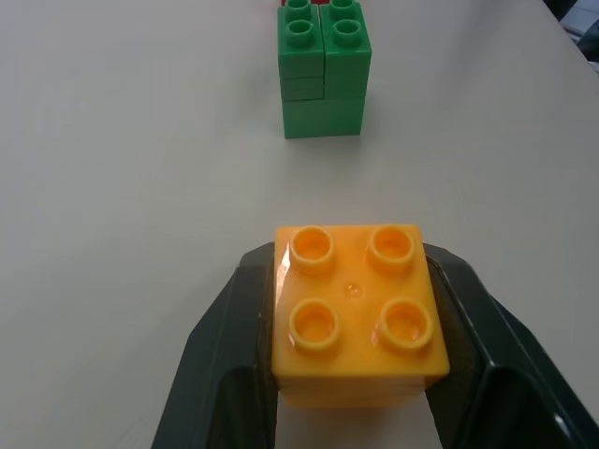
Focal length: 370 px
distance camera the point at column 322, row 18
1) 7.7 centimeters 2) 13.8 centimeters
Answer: 2
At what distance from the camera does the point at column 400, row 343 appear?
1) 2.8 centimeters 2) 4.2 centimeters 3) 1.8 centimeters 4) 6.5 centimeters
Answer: 4
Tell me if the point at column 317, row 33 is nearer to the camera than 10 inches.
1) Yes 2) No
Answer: 1
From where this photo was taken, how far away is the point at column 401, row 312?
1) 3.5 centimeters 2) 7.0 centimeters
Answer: 2
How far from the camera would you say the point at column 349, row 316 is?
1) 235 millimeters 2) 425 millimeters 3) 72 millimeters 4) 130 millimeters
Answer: 3
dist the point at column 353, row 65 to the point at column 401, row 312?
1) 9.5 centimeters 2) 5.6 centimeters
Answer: 1
